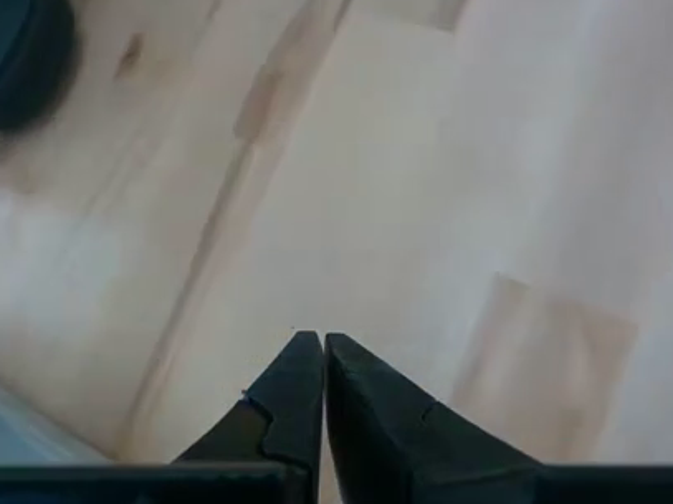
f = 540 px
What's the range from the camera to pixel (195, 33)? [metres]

0.23 metres.

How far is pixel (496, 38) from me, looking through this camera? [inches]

The camera is 8 inches from pixel (496, 38).

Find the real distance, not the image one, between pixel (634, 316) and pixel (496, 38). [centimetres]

My estimate is 11 centimetres.

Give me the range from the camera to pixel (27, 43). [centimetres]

That's 20 centimetres.

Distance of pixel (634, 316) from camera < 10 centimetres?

no

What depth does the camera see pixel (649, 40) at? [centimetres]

Estimated at 20 centimetres.

